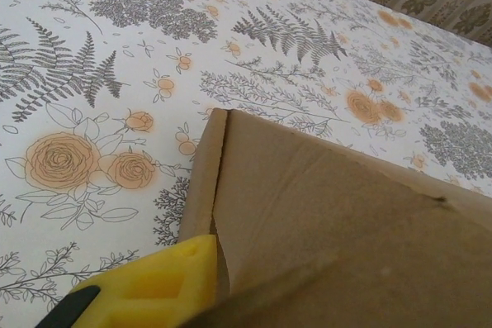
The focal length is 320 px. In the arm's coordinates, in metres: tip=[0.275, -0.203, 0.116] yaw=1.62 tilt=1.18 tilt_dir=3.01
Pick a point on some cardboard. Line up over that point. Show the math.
Cardboard: pixel (372, 214)
Where the gripper would land: (163, 312)
Error right in the picture ≈ 0.010 m
Error up in the picture ≈ -0.006 m (measured in the arm's xy plane; from this camera angle, the point appears above the landing spot)
Picture right, in the arm's axes = (cos(yaw), sin(yaw)) = (cos(1.62), sin(1.62)) = (-0.049, 0.999)
Picture up, in the arm's axes = (-sin(yaw), cos(yaw)) = (-0.999, -0.049)
Move = error right × picture right + error up × picture up = 0.010 × (-0.049, 0.999) + (-0.006) × (-0.999, -0.049) = (0.006, 0.010) m
Target = tip + move = (0.275, -0.203) + (0.006, 0.010) = (0.281, -0.193) m
Length of the move = √(0.006² + 0.010²) = 0.012 m
Lined up already (within 0.02 m)? 0.012 < 0.02, so yes
